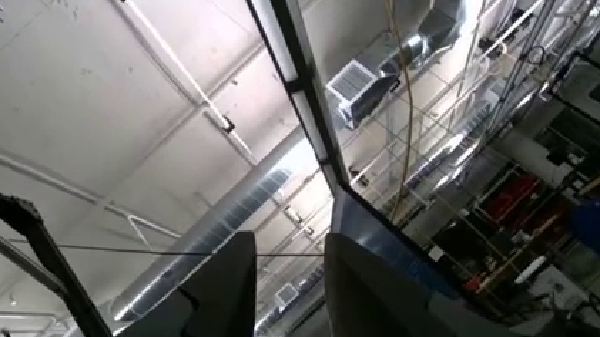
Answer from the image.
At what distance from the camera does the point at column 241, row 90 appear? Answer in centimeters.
The camera is 346.3 centimeters from the point at column 241, row 90.
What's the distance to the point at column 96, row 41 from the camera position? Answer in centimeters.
Roughly 237.7 centimeters from the viewpoint.
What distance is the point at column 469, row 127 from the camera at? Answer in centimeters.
656.6 centimeters.
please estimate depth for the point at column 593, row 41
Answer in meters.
I'd say 6.151 meters.
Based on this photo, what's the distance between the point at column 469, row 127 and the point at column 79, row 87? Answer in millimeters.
Straight line: 5393 millimeters.
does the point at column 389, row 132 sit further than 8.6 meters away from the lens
nope
